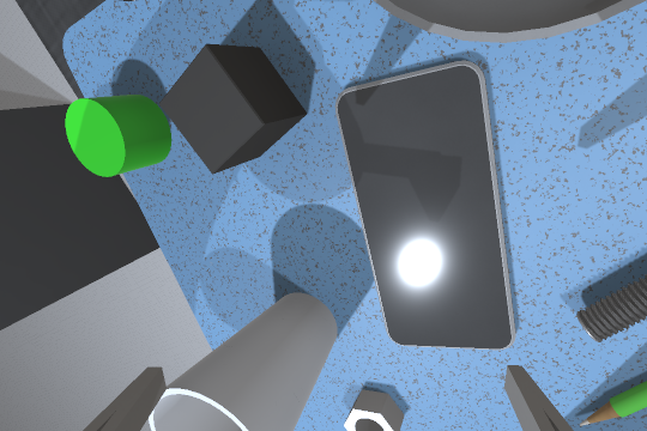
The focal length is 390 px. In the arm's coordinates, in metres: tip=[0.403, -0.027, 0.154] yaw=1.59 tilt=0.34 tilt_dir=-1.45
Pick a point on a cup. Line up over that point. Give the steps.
Cup: at (254, 374)
Spot straight below the gripper: (413, 238)
Error right in the picture ≈ -0.058 m
Error up in the picture ≈ -0.049 m
Picture right, in the arm's axes = (cos(yaw), sin(yaw)) = (cos(1.59), sin(1.59)) = (-0.019, 1.000)
Picture up, in the arm's axes = (-sin(yaw), cos(yaw)) = (-1.000, -0.019)
Move = error right · picture right + error up · picture up = -0.058 · (-0.019, 1.000) + (-0.049) · (-1.000, -0.019) = (0.050, -0.057) m
Goal = tip + move = (0.403, -0.027) + (0.050, -0.057) = (0.453, -0.084) m
Distance to move = √(0.050² + (-0.057)²) = 0.076 m
Already lined up (within 0.02 m)? 0.076 ≥ 0.02, so no
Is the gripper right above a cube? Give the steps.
Cube: at (231, 105)
Spot straight below the gripper: (413, 238)
Error right in the picture ≈ -0.076 m
Error up in the picture ≈ 0.067 m
Picture right, in the arm's axes = (cos(yaw), sin(yaw)) = (cos(1.59), sin(1.59)) = (-0.019, 1.000)
Picture up, in the arm's axes = (-sin(yaw), cos(yaw)) = (-1.000, -0.019)
Move = error right · picture right + error up · picture up = -0.076 · (-0.019, 1.000) + 0.067 · (-1.000, -0.019) = (-0.066, -0.077) m
Goal = tip + move = (0.403, -0.027) + (-0.066, -0.077) = (0.337, -0.104) m
Distance to move = √((-0.066)² + (-0.077)²) = 0.101 m
Lined up (within 0.02 m)? 0.101 ≥ 0.02, so no
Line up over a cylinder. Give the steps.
Cylinder: at (118, 133)
Spot straight below the gripper: (413, 238)
Error right in the picture ≈ -0.159 m
Error up in the picture ≈ 0.050 m
Picture right, in the arm's axes = (cos(yaw), sin(yaw)) = (cos(1.59), sin(1.59)) = (-0.019, 1.000)
Picture up, in the arm's axes = (-sin(yaw), cos(yaw)) = (-1.000, -0.019)
Move = error right · picture right + error up · picture up = -0.159 · (-0.019, 1.000) + 0.050 · (-1.000, -0.019) = (-0.047, -0.160) m
Goal = tip + move = (0.403, -0.027) + (-0.047, -0.160) = (0.356, -0.187) m
Distance to move = √((-0.047)² + (-0.160)²) = 0.167 m
Already lined up (within 0.02 m)? 0.167 ≥ 0.02, so no
